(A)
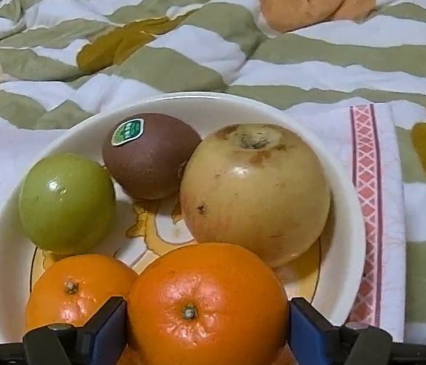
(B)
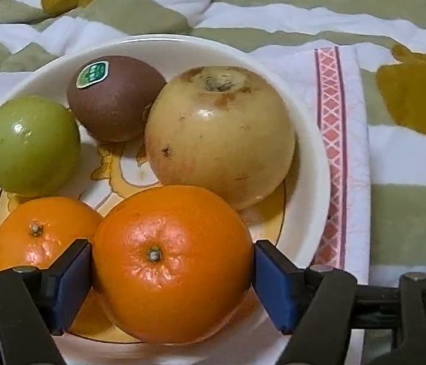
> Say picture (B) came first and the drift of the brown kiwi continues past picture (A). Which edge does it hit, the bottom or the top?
the bottom
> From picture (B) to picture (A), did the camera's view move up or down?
up
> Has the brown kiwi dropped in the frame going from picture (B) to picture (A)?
yes
